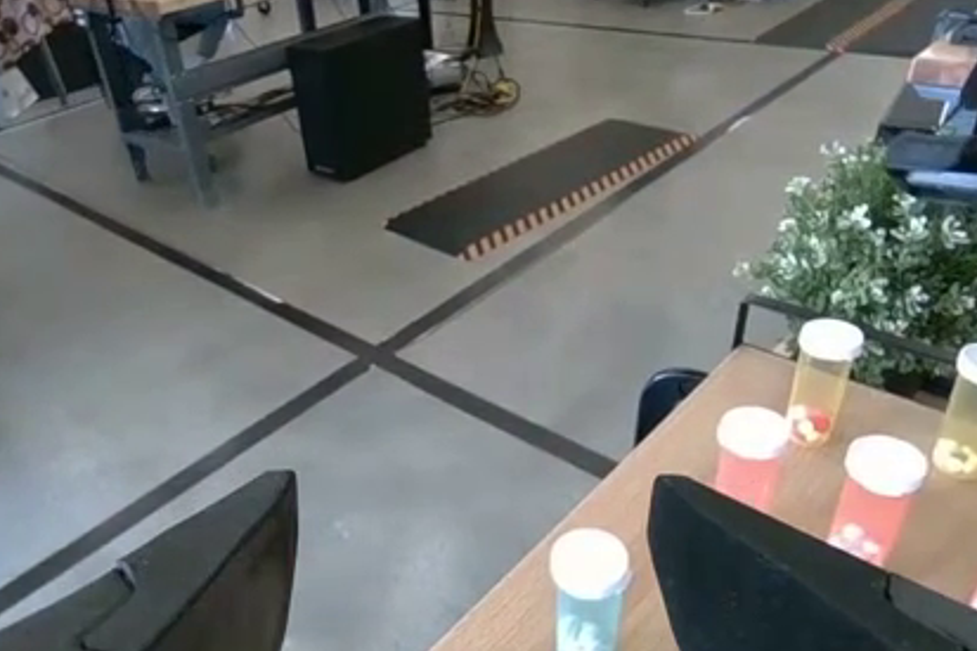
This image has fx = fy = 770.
The arm's lateral step to align the jaws with the cap located at column 590, row 557 is 51 millimeters right.
Measured along the approach axis, the fingertips are short of the cap located at column 590, row 557 by 140 millimeters.
On the wrist cam picture, the cap located at column 590, row 557 is away from where the fingers aim, vertically, by 99 millimeters down.
